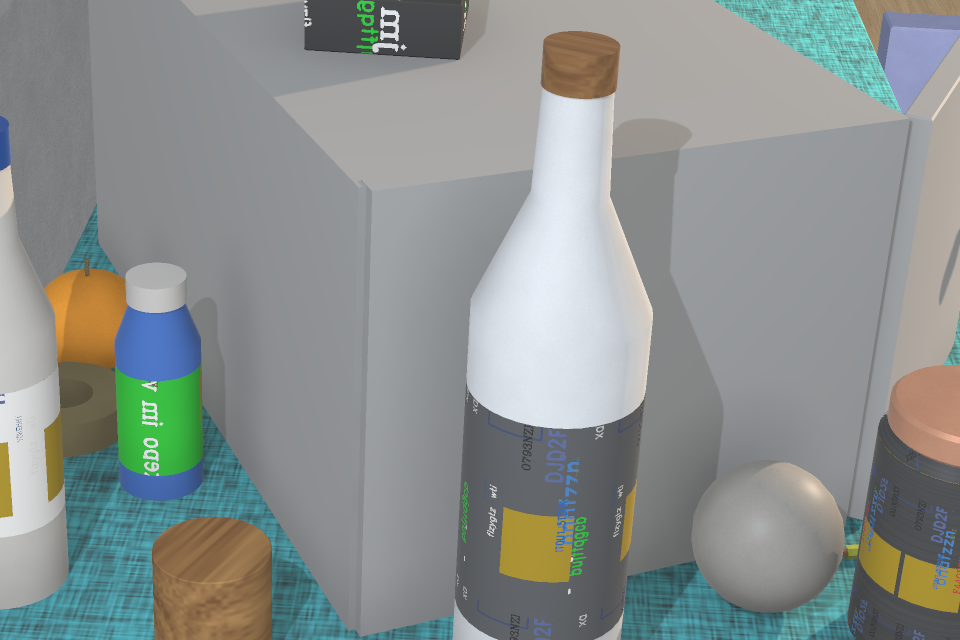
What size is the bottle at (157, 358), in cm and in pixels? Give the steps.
Actual span ≈ 12.3 cm
Edge pixels: (155, 263), (162, 500)
Span in the image = √((162 - 155)² + (500 - 263)²) = 237 px
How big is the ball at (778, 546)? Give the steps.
Actual span ≈ 7.1 cm
Edge pixels: (713, 482), (822, 590)
Span in the image = √((822 - 713)² + (590 - 482)²) = 153 px
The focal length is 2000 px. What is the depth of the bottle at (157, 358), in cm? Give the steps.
Distance = focal length · actual span / span in the image = 2000 · 12.3 / 237 = 103.8 cm
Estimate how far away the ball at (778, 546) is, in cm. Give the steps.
Distance = focal length · actual span / span in the image = 2000 · 7.1 / 153 = 92.8 cm
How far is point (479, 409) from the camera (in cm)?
82.8
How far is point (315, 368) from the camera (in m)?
0.918
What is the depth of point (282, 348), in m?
0.960
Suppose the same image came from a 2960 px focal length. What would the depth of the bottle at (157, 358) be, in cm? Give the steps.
Distance = focal length · actual span / span in the image = 2960 · 12.3 / 237 = 153.6 cm
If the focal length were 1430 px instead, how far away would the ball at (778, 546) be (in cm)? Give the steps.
Distance = focal length · actual span / span in the image = 1430 · 7.1 / 153 = 66.4 cm
